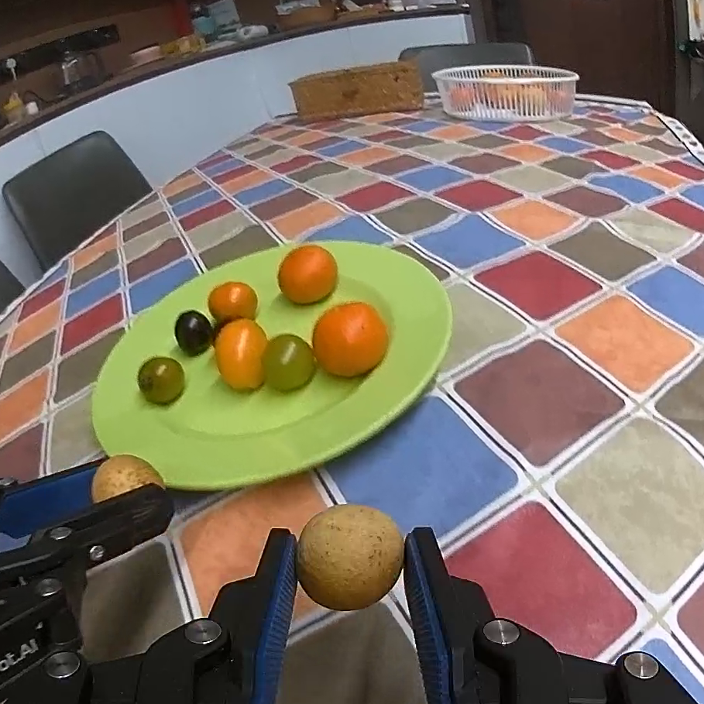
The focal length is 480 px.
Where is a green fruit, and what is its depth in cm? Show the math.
Pixel: (289, 363)
Edge pixels: (281, 334), (295, 389)
Apparent size = √((295 − 281)² + (389 − 334)²) = 57 px
Physical size ≈ 2.9 cm
Distance from the camera = focal length × physical size ÷ apparent size = 480 × 2.9 ÷ 57 = 24.4 cm
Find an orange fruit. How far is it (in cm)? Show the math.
Pixel: (349, 335)
Edge pixels: (316, 356), (383, 322)
Apparent size = √((383 − 316)² + (356 − 322)²) = 75 px
Physical size ≈ 3.8 cm
Distance from the camera = focal length × physical size ÷ apparent size = 480 × 3.8 ÷ 75 = 24.3 cm
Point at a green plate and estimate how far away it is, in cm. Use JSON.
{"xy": [220, 436], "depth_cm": 23.9}
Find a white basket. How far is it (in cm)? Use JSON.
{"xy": [479, 91], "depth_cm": 62.2}
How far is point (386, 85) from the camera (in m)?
0.757
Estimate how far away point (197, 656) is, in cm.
7.2
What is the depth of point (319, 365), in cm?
26.0
